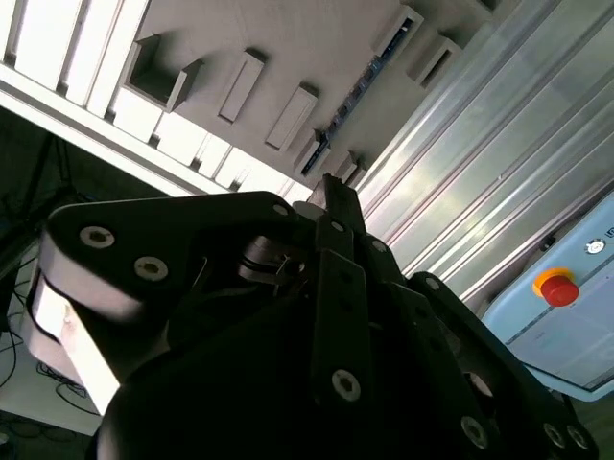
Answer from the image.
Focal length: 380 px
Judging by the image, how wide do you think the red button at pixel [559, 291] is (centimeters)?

about 3 cm

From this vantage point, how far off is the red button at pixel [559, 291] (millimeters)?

about 344 mm

